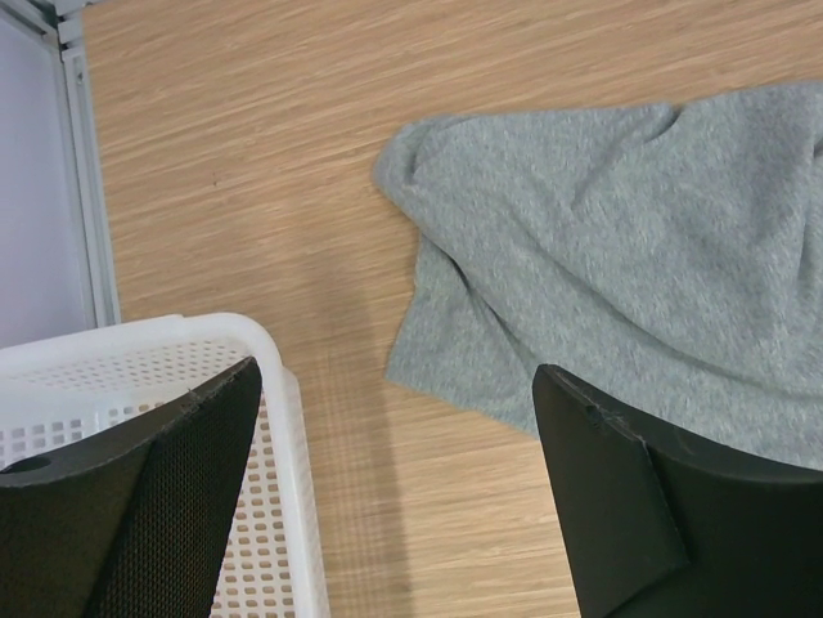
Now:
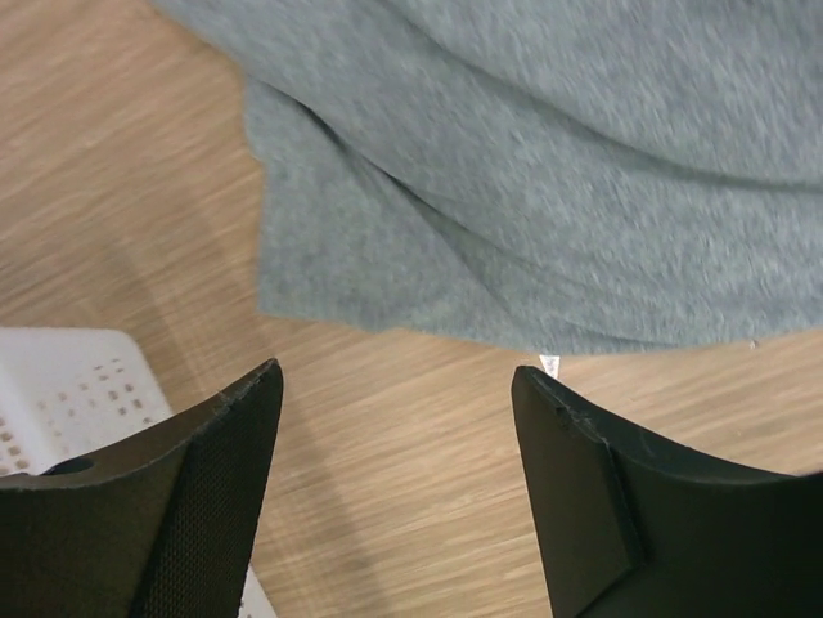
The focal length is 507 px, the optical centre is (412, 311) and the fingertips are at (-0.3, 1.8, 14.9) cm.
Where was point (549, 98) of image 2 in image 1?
[601, 292]
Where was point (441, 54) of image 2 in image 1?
[542, 253]
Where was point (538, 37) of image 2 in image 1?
[600, 258]
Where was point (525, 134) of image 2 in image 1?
[583, 309]
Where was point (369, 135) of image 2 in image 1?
[492, 289]
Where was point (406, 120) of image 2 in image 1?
[515, 285]
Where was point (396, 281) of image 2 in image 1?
[482, 380]
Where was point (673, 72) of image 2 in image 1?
[674, 294]
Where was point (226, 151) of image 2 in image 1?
[395, 275]
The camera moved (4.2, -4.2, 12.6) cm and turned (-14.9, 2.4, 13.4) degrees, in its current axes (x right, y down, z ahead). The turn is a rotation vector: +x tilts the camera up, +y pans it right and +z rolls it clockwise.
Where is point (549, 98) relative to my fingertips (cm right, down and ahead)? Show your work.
In image 1: (601, 292)
Lens distortion: small, but the parallax is too slight for a reliable depth
Depth by eye ~ 19.5 cm
Right of the camera = (x - centre x) * depth / focal length = (549 - 412) * 19.5 / 507 = 5.3 cm
Down from the camera = (y - centre y) * depth / focal length = (98 - 311) * 19.5 / 507 = -8.2 cm
Offset = (right, down, depth) - fingertips = (5.3, -8.2, 19.5) - (-0.3, 1.8, 14.9) = (5.6, -10.0, 4.6) cm
Is that point where the fingertips would close? no
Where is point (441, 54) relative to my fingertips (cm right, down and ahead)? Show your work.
In image 1: (542, 253)
Lens distortion: small
With the camera's turn undone = (542, 253) rotated by (14.9, -2.4, -13.4) degrees = (494, 86)
Shift in x = 494 - 441 = 53 px
Pixels from centre = 494 - 412 = 82 px
Depth = (focal length * move right - pixels from centre * move ahead) / shift = (507 * 4.2 - 82 * 12.6) / 53 = (2129.4 - 1033.2) / 53 = 1096.2 / 53 = 20.7 cm
Right of the camera = (x - centre x) * depth / focal length = (441 - 412) * 20.7 / 507 = 1.2 cm
Down from the camera = (y - centre y) * depth / focal length = (54 - 311) * 20.7 / 507 = -10.5 cm
Offset = (right, down, depth) - fingertips = (1.2, -10.5, 20.7) - (-0.3, 1.8, 14.9) = (1.5, -12.3, 5.8) cm
Is that point where the fingertips would close? no
